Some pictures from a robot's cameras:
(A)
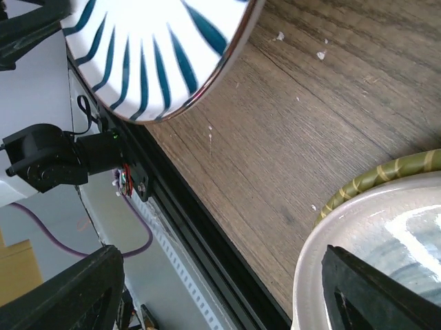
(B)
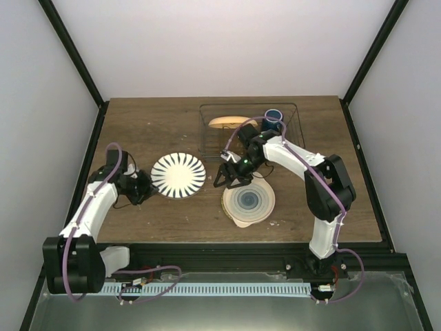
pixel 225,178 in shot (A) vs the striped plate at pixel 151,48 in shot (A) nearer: striped plate at pixel 151,48 in shot (A)
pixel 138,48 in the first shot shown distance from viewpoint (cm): 16.9
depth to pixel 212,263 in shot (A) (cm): 32.9
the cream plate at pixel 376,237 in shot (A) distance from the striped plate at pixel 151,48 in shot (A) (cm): 16.9
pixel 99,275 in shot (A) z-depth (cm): 7.6
